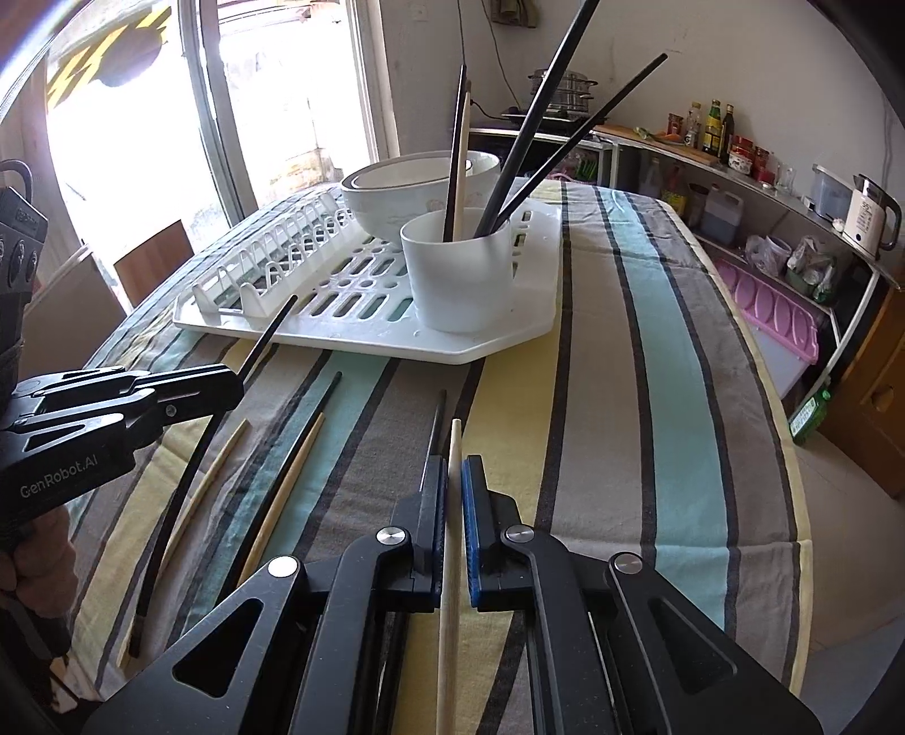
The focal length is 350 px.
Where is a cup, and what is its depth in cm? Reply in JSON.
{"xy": [460, 281], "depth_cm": 19.1}
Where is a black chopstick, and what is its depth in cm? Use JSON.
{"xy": [498, 202], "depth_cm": 15.7}
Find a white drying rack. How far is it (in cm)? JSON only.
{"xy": [347, 276], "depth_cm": 29.4}
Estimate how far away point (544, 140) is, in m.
1.018
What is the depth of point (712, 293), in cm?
25.1
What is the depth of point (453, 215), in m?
0.215
